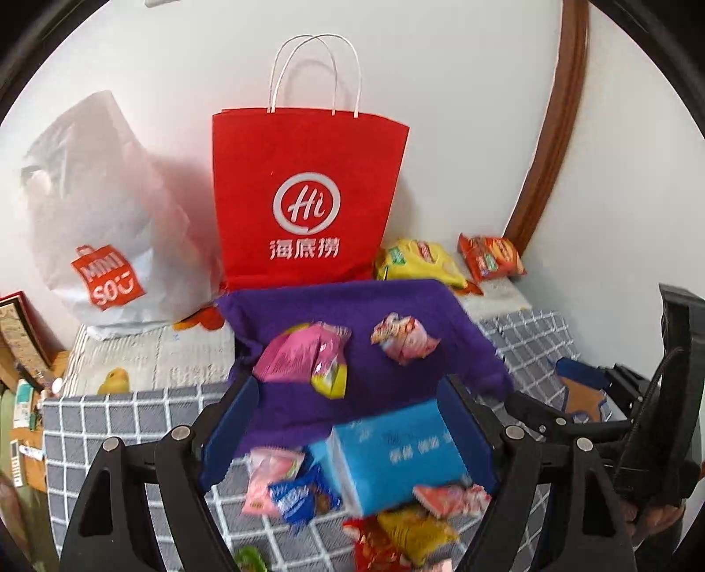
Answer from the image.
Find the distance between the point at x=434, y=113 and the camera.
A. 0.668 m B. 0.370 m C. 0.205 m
B. 0.370 m
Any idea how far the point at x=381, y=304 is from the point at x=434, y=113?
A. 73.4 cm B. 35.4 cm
B. 35.4 cm
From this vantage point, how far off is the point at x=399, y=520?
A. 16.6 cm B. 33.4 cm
A. 16.6 cm
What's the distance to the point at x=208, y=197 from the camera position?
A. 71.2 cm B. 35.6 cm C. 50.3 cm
B. 35.6 cm
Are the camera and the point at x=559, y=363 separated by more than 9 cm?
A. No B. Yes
B. Yes
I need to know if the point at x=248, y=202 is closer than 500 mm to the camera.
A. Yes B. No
A. Yes
